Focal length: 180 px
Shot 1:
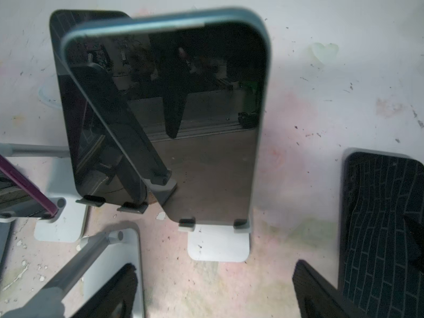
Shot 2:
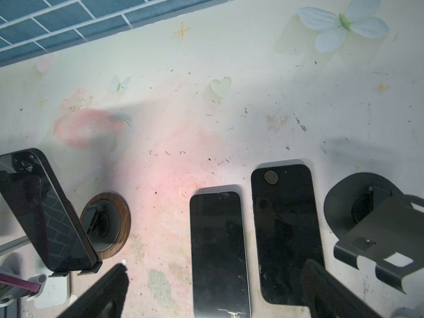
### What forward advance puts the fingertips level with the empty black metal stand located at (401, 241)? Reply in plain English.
Approximately 45 millimeters.

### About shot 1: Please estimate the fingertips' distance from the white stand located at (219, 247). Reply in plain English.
My estimate: 106 millimeters.

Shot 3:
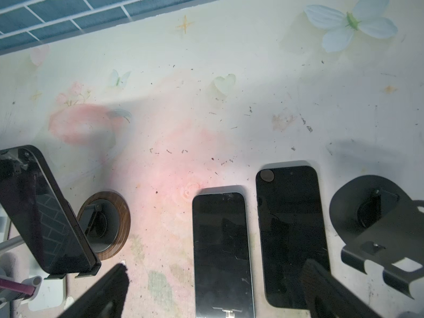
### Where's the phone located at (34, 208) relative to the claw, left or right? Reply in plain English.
I'm going with left.

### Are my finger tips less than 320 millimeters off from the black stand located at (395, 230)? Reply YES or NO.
YES.

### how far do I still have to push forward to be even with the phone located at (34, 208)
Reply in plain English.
Looks like 92 millimeters.

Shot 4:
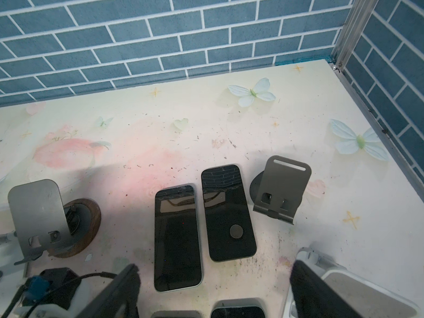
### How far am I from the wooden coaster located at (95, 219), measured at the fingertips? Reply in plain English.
Looks like 300 millimeters.

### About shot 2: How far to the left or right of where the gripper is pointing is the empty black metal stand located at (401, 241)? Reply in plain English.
158 millimeters to the right.

